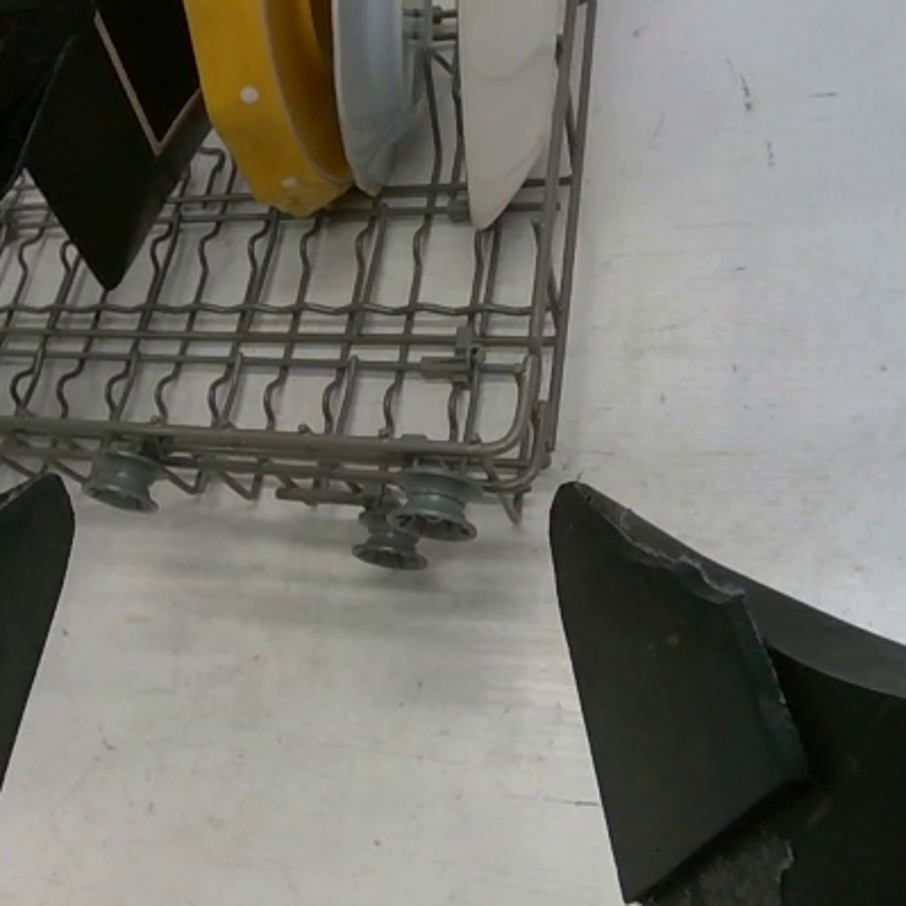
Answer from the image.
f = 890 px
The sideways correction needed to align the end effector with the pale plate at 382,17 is two centimetres right.
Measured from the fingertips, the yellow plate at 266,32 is twenty-three centimetres away.
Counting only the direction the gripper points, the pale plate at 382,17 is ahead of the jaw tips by twenty-six centimetres.
